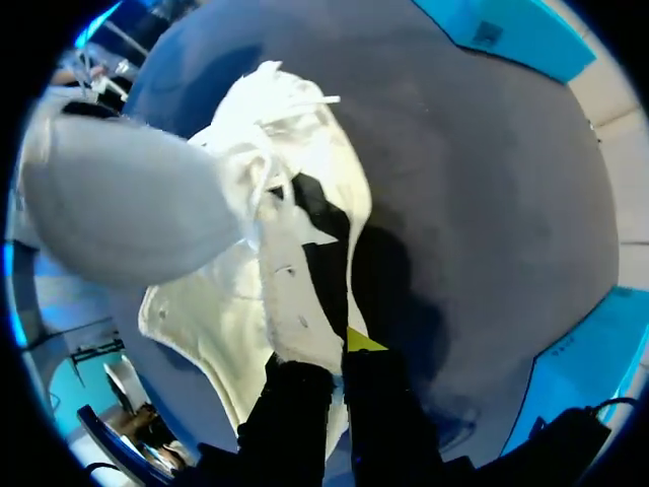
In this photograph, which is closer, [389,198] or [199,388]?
[389,198]

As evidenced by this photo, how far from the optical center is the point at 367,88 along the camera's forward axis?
0.162 m

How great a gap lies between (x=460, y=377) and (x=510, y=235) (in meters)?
0.147

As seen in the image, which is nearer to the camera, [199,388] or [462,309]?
[462,309]

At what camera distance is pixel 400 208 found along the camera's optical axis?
16.4 cm

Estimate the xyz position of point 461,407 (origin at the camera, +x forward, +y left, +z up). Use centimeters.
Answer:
(16.0, -13.8, -17.6)

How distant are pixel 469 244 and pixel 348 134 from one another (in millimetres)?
140

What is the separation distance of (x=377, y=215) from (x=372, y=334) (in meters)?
0.098

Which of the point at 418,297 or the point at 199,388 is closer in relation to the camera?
the point at 418,297

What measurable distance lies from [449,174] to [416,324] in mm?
132

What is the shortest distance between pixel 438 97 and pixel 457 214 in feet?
0.398

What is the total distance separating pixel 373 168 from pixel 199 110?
23.1 centimetres

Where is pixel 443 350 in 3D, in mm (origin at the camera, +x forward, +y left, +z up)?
(162, -96, -92)

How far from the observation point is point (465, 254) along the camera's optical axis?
0.521 ft

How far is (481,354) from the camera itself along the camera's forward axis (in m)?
0.158

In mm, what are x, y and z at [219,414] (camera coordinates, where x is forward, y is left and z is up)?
(191, 162, -224)

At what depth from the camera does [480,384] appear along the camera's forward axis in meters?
0.158

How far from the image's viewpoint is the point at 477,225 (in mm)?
157

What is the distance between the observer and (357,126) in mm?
165

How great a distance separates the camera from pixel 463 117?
154mm

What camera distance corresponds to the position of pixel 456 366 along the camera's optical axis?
6.34 inches
